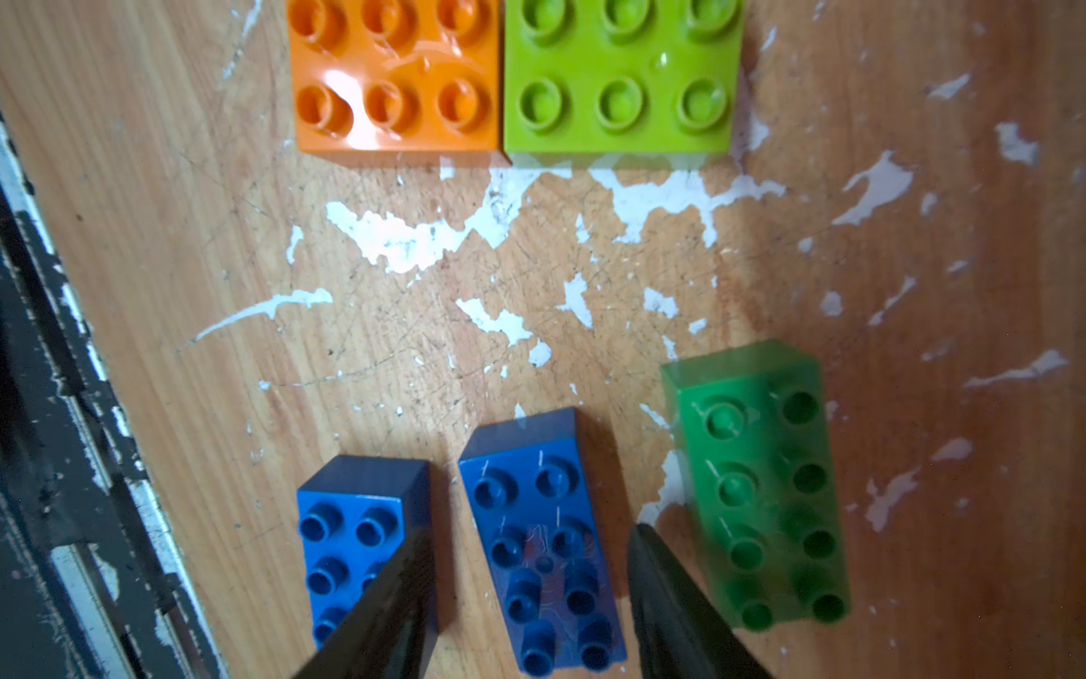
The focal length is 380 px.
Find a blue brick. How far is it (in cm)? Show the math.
Location: (529, 487)
Edge pixels: (487, 561), (599, 536)
Apparent span = sqrt((599 - 487)^2 + (561 - 536)^2) = 115 px
Physical span ≈ 3.0 cm
Distance = focal length * physical span / apparent span = 380 * 3.0 / 115 = 9.9 cm
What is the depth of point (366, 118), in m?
0.086
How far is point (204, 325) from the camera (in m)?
0.123
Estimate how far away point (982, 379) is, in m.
0.100
